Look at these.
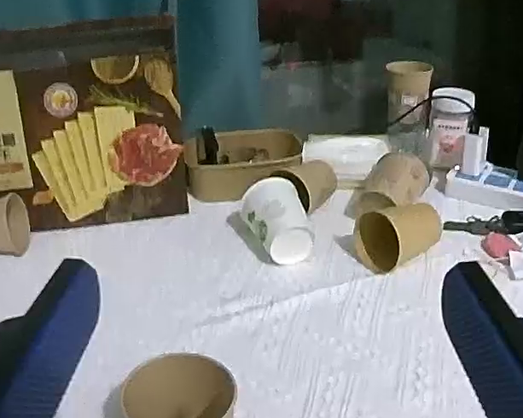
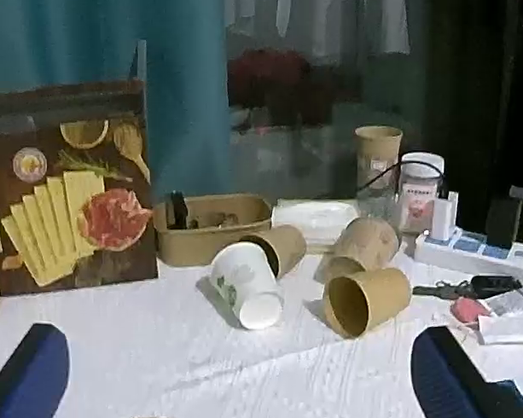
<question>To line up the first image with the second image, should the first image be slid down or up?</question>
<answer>Down</answer>
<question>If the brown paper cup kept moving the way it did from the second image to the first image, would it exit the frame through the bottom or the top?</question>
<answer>The top</answer>
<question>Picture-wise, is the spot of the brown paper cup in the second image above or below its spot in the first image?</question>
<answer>Below</answer>
